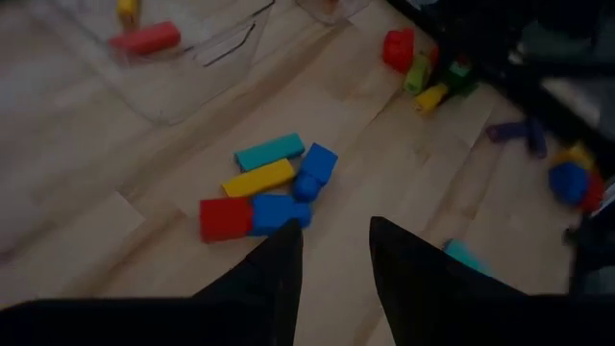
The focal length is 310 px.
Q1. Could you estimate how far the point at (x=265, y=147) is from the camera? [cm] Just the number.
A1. 33.8

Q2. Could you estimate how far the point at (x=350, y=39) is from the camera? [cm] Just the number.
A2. 48.1

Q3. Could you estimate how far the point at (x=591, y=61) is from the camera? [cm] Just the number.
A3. 45.8

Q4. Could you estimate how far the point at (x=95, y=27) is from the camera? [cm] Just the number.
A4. 35.2

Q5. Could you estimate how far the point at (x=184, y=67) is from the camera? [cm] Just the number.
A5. 36.5

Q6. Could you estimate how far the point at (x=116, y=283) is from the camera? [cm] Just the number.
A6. 25.6

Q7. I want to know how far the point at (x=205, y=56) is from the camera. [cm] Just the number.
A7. 38.1

